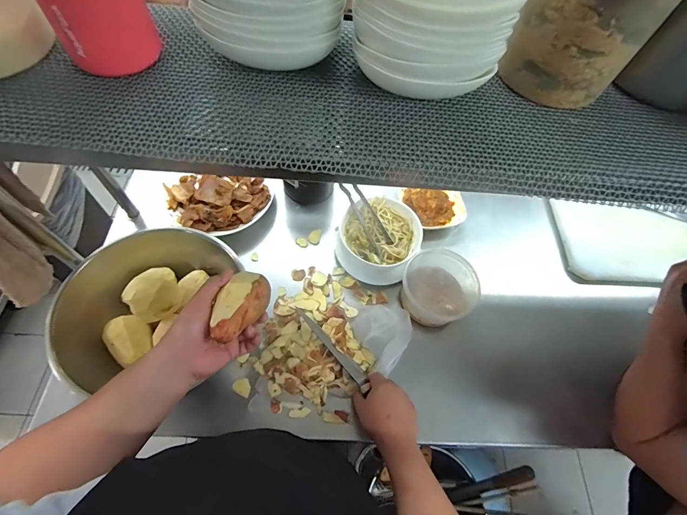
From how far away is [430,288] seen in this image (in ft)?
2.375

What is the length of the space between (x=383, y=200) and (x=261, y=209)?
0.277 metres

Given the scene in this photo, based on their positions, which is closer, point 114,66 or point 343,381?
point 114,66

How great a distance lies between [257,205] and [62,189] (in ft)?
3.446

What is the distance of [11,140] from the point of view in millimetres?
330

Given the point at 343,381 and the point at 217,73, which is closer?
the point at 217,73

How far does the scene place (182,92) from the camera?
0.372m

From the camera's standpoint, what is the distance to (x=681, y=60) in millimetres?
388

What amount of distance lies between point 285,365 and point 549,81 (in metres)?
0.574

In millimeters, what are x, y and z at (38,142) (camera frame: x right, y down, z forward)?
(-285, -108, 327)

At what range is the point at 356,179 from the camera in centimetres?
33.9

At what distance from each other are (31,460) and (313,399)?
1.263 ft

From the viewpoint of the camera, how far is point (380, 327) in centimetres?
66.6

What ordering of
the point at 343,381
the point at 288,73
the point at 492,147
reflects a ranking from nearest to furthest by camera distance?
the point at 492,147
the point at 288,73
the point at 343,381

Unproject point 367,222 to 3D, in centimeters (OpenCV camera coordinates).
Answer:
(5.2, -7.9, 77.5)

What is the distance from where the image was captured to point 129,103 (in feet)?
1.170

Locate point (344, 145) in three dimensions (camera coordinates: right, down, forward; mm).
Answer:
(1, -110, 344)

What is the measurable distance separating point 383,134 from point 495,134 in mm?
120

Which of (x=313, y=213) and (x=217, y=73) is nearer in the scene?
(x=217, y=73)

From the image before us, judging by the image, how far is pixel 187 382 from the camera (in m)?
0.431

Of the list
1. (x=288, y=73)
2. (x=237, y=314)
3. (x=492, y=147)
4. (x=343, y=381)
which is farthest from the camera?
(x=343, y=381)

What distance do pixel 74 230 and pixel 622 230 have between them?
1.865m

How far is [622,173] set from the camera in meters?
0.356
